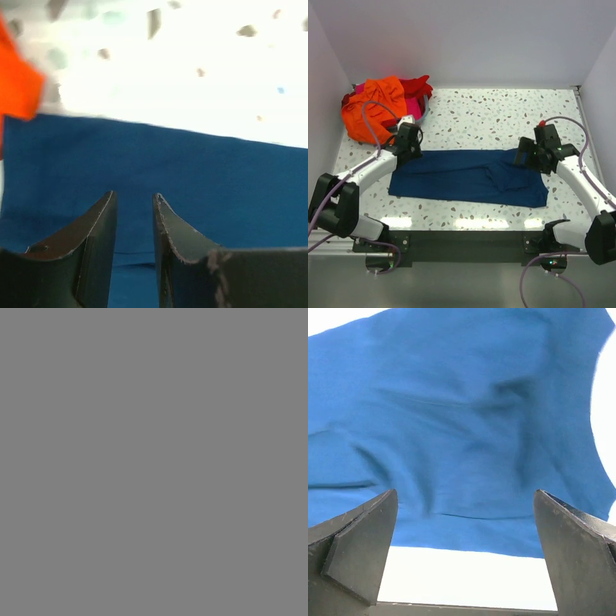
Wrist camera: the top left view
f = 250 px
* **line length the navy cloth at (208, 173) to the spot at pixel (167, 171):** 3.5 centimeters.
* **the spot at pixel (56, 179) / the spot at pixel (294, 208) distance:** 20.9 centimeters.
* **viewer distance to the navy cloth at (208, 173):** 21.5 centimeters.
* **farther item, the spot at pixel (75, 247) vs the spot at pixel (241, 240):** The spot at pixel (241, 240).
